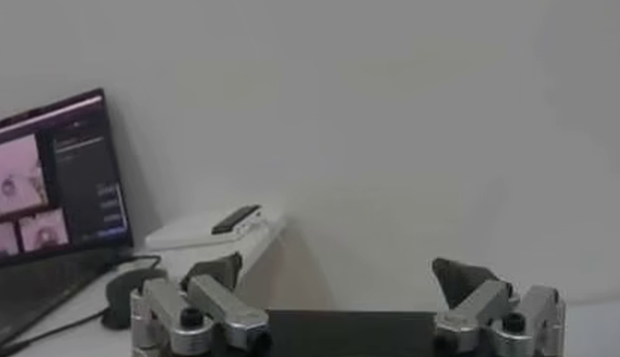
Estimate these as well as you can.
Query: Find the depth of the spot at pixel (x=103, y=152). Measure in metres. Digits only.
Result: 0.774
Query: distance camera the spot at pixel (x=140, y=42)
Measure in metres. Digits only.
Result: 0.737
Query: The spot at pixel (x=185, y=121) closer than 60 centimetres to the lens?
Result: no
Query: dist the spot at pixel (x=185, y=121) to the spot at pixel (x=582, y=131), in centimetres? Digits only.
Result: 54.9
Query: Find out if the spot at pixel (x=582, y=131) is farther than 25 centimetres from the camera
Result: yes
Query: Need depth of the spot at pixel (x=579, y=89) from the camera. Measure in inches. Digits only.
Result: 22.6
